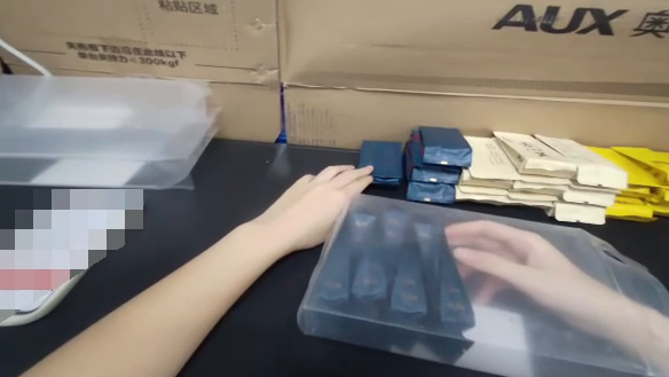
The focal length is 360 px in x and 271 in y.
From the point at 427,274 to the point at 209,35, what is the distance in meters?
0.402

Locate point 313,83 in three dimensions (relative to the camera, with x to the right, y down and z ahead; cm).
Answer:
(-2.7, -17.9, 44.3)

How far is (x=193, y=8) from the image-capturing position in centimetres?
37.1

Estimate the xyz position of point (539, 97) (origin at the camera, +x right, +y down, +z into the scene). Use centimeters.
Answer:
(25.9, -15.1, 41.9)

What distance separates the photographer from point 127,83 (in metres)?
0.432

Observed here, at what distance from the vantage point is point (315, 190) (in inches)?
14.56

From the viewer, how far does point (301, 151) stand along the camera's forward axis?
54.9 centimetres

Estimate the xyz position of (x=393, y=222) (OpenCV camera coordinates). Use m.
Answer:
(0.053, 0.037, 0.330)

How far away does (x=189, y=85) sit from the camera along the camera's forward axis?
0.435m

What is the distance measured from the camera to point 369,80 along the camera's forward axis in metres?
0.428

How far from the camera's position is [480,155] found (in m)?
0.435

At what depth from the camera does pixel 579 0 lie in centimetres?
31.3

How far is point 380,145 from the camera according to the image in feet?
1.580
